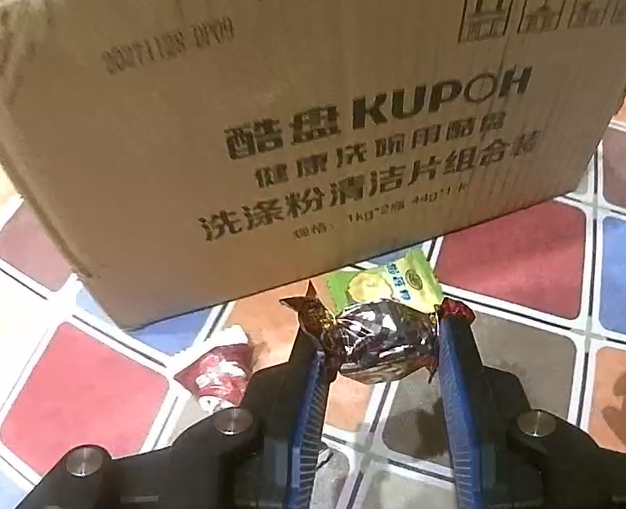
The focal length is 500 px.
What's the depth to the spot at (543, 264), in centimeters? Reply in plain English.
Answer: From the viewpoint of this photo, the spot at (543, 264) is 21.4 cm away.
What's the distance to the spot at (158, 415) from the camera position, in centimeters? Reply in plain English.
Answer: The spot at (158, 415) sits 19.0 cm from the camera.
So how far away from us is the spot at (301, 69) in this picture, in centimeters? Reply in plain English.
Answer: In this image, the depth of the spot at (301, 69) is roughly 12.7 cm.
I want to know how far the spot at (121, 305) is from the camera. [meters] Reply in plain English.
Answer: The estimated depth of the spot at (121, 305) from the camera is 0.191 m.
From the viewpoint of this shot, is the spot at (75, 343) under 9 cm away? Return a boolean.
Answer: False
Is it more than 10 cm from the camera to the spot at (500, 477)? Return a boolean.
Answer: False
